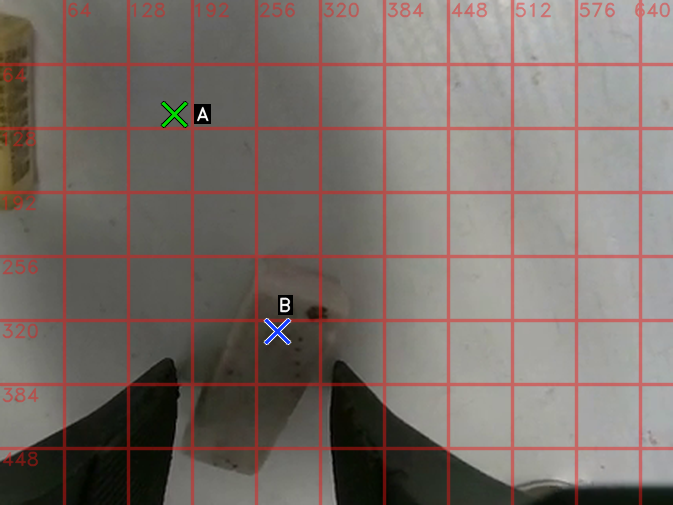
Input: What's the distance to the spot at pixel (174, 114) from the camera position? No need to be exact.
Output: Maybe 117mm.
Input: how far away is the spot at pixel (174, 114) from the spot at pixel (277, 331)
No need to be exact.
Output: Around 48mm.
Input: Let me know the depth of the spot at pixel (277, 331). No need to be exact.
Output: Maybe 129mm.
